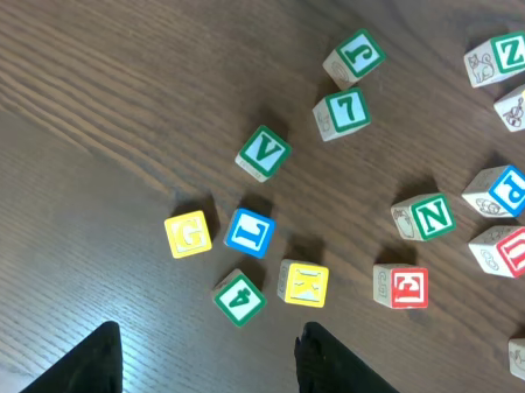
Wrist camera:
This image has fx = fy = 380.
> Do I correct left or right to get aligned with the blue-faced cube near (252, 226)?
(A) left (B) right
B
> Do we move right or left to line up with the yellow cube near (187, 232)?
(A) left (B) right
A
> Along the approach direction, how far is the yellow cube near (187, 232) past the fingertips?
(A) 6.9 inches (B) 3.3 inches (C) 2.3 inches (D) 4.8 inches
A
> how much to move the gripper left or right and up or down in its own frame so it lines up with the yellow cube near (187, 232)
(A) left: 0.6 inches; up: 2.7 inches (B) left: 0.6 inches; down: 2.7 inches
B
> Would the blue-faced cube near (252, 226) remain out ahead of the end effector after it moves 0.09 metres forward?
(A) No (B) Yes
B
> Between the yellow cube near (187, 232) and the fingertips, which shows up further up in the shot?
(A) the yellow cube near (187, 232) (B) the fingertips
A
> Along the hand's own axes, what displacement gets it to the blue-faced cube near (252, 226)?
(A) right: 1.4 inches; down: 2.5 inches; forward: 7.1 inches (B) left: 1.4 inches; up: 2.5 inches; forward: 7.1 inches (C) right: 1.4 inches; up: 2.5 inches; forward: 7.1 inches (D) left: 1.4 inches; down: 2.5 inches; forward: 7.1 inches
A
